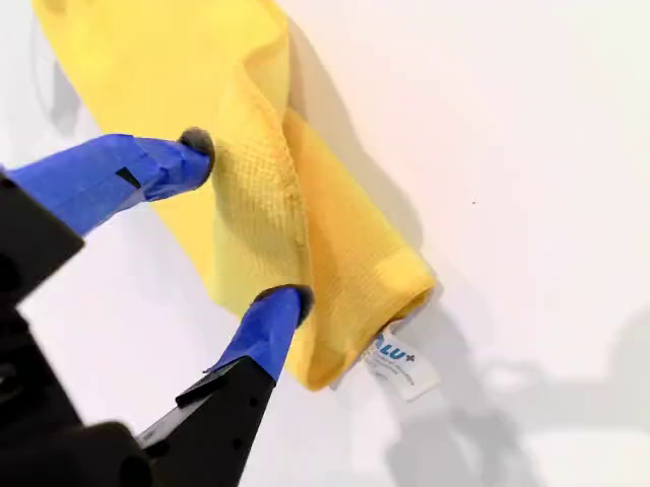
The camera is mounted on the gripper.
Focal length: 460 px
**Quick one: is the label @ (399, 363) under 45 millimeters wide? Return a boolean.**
true

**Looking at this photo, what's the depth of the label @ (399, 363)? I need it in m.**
0.190 meters or so.

